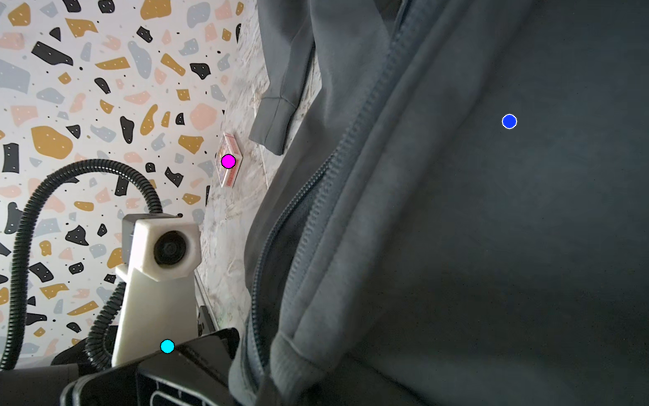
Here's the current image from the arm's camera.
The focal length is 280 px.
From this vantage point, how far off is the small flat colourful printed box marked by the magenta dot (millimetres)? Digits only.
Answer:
439
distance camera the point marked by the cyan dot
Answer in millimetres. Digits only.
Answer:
157
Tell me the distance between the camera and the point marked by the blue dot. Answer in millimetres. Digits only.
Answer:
74
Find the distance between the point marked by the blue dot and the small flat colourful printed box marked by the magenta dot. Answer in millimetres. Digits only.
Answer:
419
